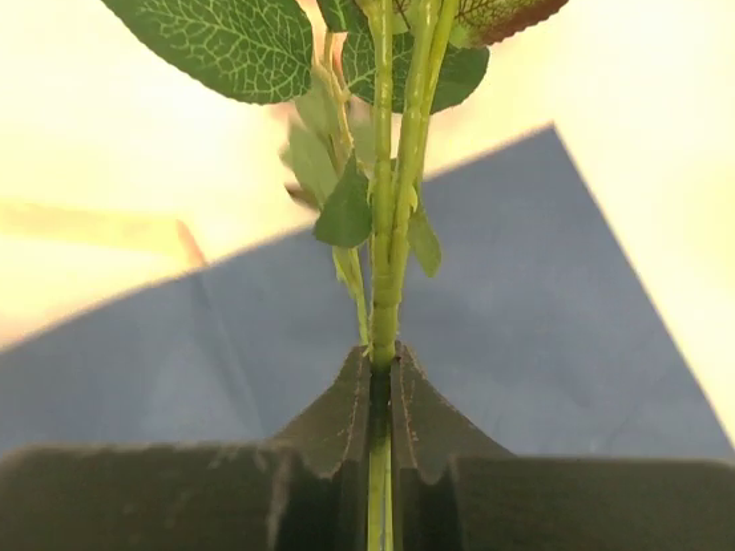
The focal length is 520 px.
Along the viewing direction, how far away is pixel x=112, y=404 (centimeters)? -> roughly 34.2 centimeters
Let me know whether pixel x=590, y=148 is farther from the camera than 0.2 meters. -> yes
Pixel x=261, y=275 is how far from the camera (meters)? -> roughly 0.360 meters
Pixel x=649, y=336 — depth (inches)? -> roughly 12.9 inches
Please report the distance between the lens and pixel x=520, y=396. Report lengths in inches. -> roughly 12.9 inches
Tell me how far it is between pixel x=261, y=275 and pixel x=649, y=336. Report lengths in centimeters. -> roughly 26.0 centimeters
